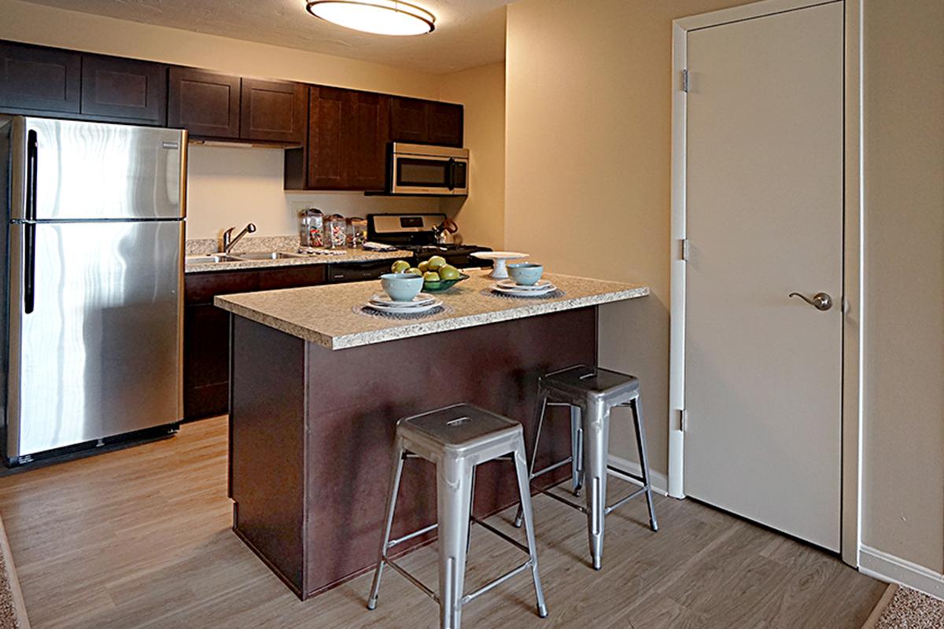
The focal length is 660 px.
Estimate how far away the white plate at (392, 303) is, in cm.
232.3
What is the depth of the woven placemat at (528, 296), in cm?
269.9
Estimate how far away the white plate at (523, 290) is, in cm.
267.8
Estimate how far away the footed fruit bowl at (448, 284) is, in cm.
268.2
